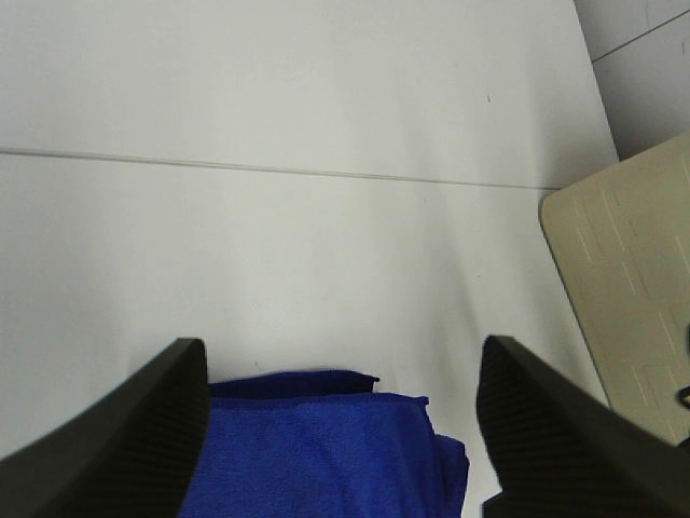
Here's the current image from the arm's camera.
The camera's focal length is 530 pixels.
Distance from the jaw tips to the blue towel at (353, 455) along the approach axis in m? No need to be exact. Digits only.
0.13
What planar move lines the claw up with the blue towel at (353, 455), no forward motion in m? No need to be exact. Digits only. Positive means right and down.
[0.01, 0.15]
